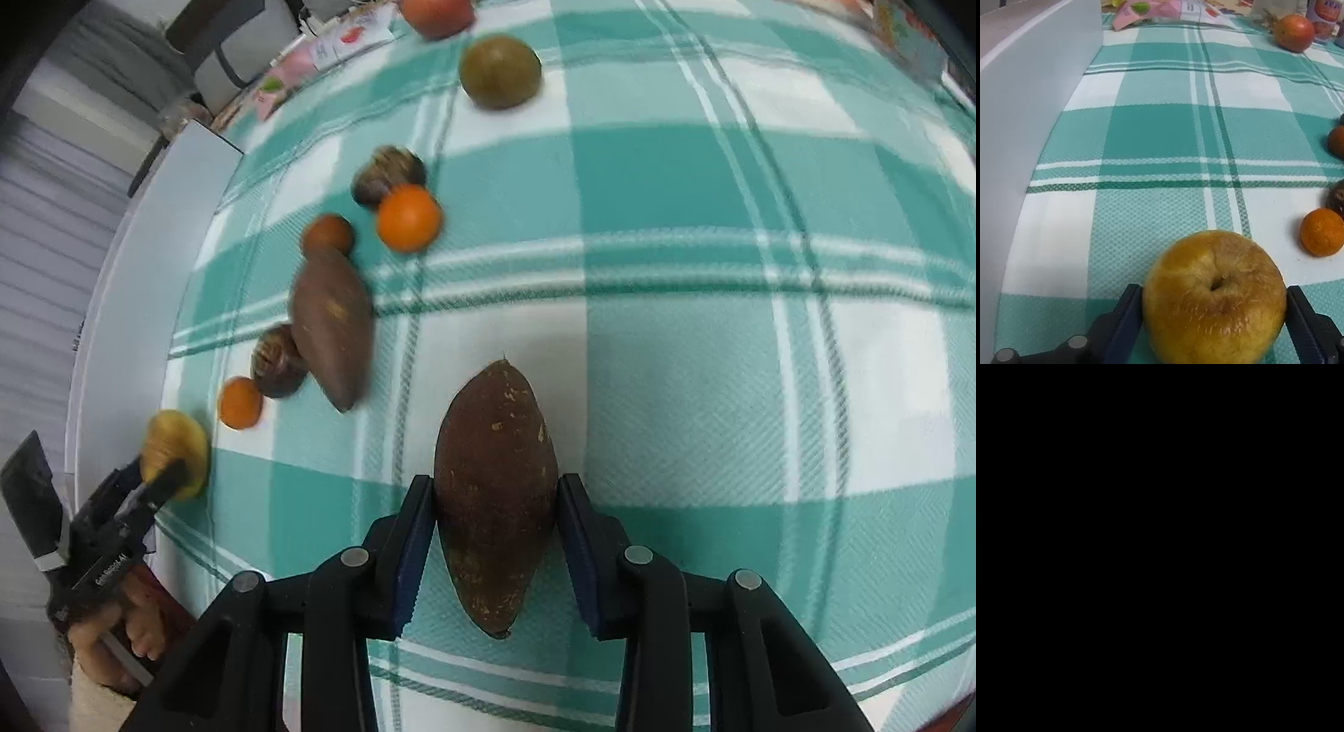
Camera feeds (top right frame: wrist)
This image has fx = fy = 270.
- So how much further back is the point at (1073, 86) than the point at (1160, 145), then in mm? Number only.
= 61
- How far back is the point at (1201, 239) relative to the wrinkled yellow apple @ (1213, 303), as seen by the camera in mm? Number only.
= 21
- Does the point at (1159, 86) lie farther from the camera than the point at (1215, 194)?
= yes
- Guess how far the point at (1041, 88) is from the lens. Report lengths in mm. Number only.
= 197
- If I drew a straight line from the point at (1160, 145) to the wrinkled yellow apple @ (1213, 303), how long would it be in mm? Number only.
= 147
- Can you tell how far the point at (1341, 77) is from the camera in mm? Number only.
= 326
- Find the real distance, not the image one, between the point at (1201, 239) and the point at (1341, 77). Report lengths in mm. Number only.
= 391
